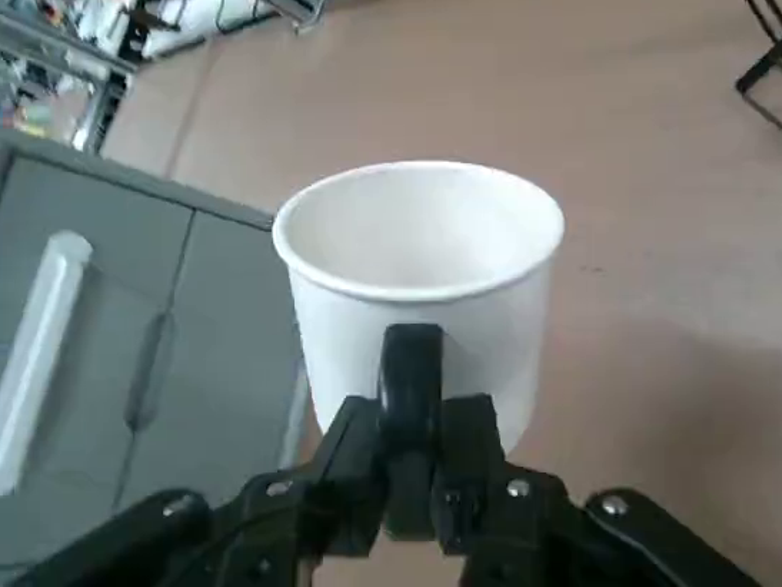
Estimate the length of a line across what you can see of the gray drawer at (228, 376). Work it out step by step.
Real size ≈ 14.1 cm
Endpoints: (161, 359), (293, 394)
Apparent size = √((293 - 161)² + (394 - 359)²) = 137 px
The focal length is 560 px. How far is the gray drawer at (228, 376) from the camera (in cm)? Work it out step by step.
Depth = focal length · real size / apparent size = 560 · 14.1 / 137 = 57.6 cm
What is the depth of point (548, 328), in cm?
41.7
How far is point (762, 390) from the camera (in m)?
0.307
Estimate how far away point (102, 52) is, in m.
1.999
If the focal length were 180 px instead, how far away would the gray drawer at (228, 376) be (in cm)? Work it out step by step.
Depth = focal length · real size / apparent size = 180 · 14.1 / 137 = 18.5 cm
